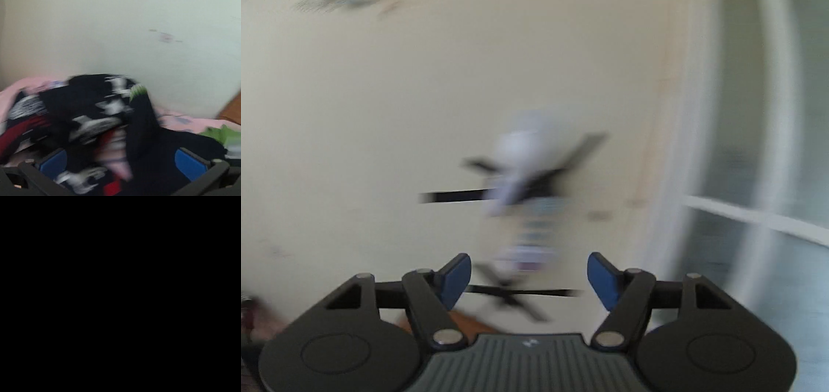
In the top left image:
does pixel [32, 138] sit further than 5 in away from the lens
Yes.
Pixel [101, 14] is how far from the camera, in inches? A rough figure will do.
About 17 in.
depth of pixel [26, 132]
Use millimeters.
About 210 mm.
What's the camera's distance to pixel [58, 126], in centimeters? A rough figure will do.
About 23 cm.
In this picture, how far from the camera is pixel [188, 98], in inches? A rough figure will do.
About 19 in.
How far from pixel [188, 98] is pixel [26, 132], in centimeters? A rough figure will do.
About 44 cm.
